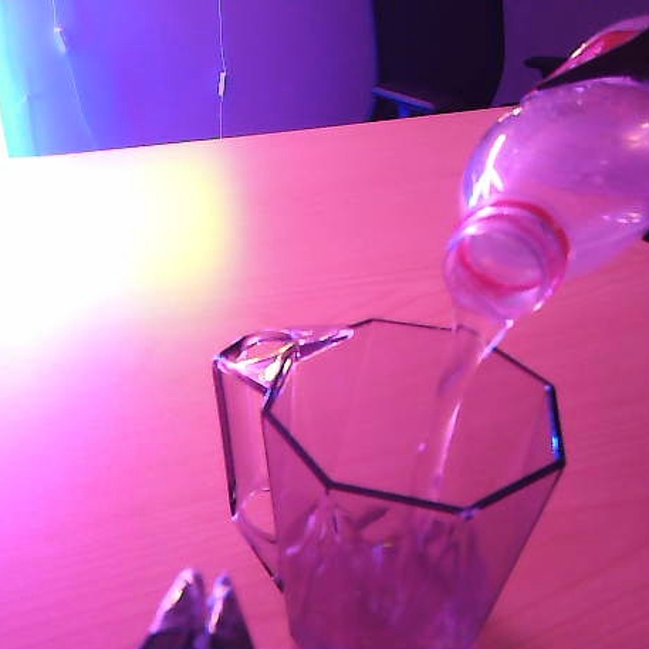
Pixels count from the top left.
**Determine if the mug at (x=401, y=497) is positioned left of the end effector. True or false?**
false

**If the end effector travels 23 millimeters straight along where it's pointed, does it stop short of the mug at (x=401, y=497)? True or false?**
true

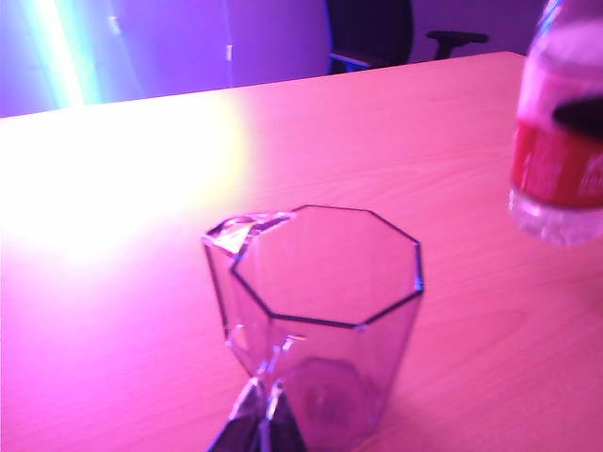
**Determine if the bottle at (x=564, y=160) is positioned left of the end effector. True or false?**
false

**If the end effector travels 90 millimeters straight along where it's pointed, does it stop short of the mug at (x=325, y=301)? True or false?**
true

